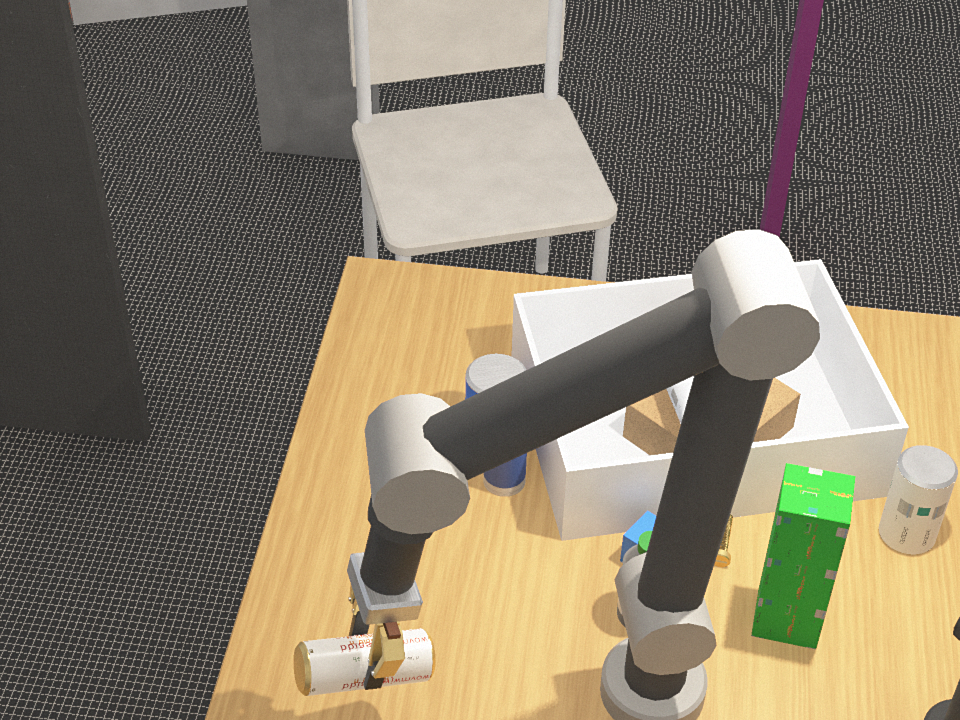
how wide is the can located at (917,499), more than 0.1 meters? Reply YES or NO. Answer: NO.
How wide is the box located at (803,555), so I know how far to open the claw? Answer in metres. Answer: 0.07 meters.
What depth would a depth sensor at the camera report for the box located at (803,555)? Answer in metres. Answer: 1.61 meters.
